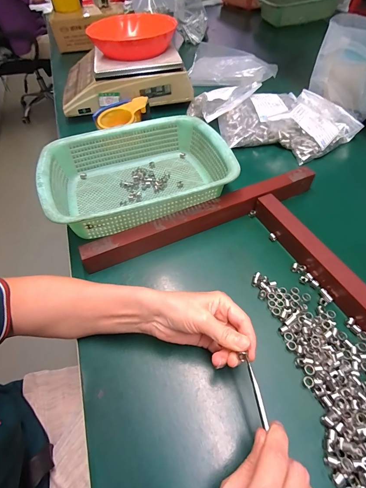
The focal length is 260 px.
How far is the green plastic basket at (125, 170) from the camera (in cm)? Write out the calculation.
Opposite edges: (38, 198), (234, 155)
Real size ≈ 34.0 cm
Size in pixels = √((234 - 38)² + (198 - 155)²) = 201 px
Depth = focal length · real size / size in pixels = 260 · 34.0 / 201 = 44.0 cm
